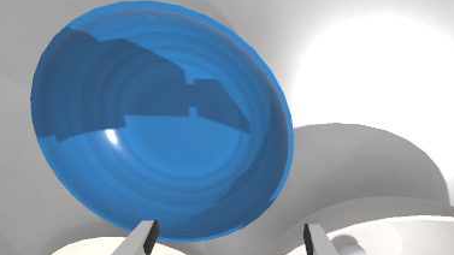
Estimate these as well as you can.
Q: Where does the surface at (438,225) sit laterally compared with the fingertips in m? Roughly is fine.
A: right 0.15
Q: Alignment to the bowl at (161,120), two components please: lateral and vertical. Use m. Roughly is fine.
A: left 0.05 and up 0.03
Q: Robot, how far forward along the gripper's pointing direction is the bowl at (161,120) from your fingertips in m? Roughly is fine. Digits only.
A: 0.08
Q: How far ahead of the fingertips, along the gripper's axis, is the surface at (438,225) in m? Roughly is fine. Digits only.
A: 0.06
